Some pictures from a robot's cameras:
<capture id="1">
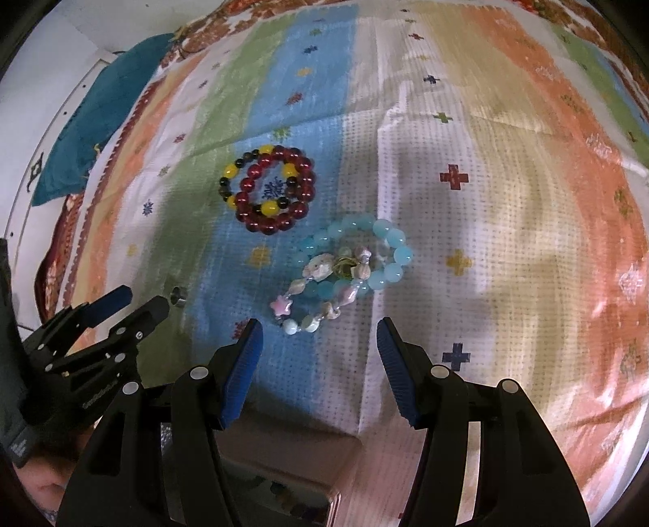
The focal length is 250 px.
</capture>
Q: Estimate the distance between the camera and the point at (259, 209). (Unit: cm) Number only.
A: 19.5
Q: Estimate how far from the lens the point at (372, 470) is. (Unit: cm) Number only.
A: 11.7
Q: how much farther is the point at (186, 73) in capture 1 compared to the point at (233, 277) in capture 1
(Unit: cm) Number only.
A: 17.8
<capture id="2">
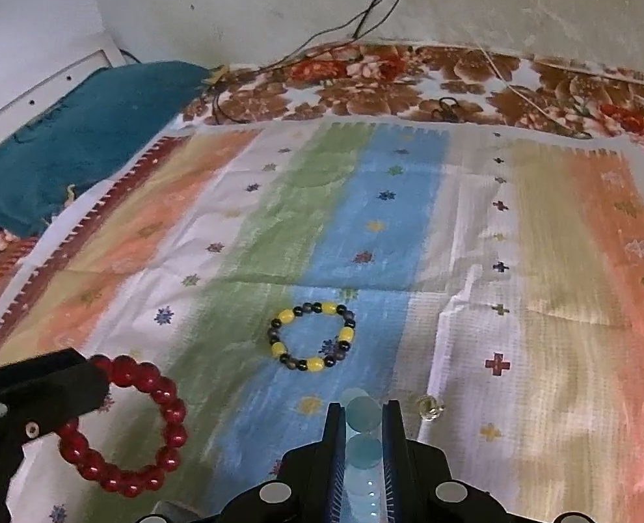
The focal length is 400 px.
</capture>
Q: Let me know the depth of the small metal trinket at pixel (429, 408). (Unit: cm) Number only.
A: 27.6
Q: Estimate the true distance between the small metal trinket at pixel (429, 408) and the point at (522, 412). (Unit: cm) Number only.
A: 7.3
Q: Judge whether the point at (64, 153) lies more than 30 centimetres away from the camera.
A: yes
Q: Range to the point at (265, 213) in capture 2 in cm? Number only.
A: 51.4
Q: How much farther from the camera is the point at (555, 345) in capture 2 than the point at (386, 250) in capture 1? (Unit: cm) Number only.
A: 13.7
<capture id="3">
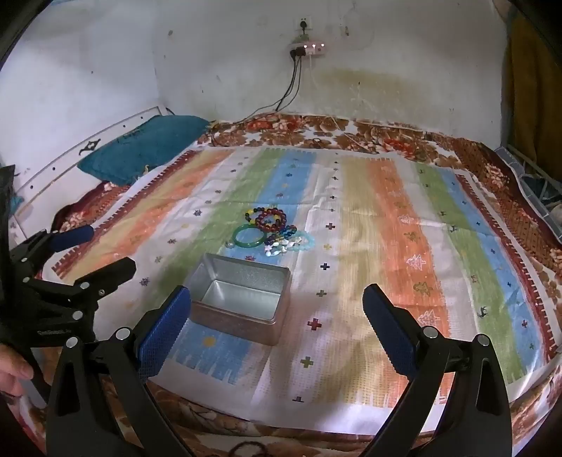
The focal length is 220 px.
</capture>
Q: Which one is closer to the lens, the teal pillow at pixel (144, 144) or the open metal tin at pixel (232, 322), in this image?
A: open metal tin
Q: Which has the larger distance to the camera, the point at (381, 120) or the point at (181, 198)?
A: point at (381, 120)
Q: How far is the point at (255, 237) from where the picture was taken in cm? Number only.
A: 45.6
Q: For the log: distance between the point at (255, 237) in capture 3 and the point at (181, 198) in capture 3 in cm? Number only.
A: 30.8
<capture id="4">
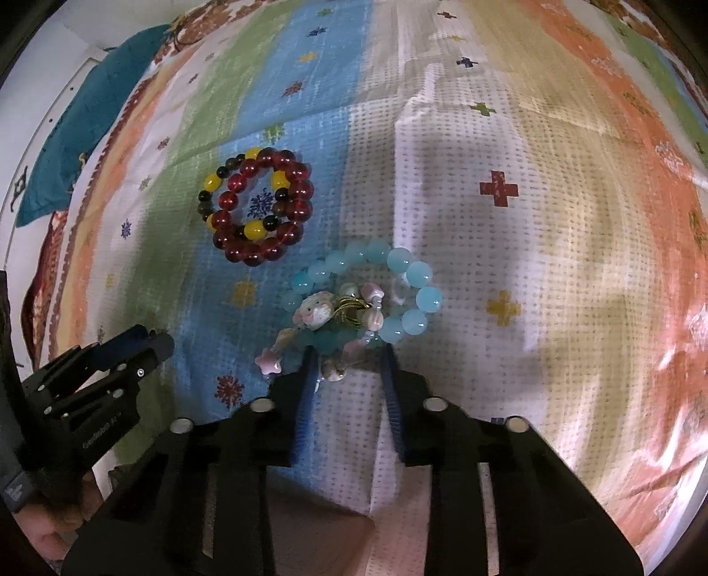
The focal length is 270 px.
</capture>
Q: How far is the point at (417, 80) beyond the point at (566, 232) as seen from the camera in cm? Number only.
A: 3.9
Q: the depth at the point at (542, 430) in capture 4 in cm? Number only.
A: 9.0
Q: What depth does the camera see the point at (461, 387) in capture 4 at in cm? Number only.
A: 10.7
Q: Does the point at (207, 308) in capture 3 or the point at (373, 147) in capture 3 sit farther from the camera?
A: point at (373, 147) in capture 3
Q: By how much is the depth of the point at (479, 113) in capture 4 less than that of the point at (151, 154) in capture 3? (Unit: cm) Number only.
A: 66.0
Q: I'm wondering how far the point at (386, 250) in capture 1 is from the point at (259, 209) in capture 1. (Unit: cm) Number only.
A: 10.7
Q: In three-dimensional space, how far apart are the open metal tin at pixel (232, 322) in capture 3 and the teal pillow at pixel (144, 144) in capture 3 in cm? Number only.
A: 90.6
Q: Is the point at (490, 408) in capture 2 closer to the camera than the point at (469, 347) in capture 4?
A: no
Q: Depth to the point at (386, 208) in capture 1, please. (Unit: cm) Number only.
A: 15.8
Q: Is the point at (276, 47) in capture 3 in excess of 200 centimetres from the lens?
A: no
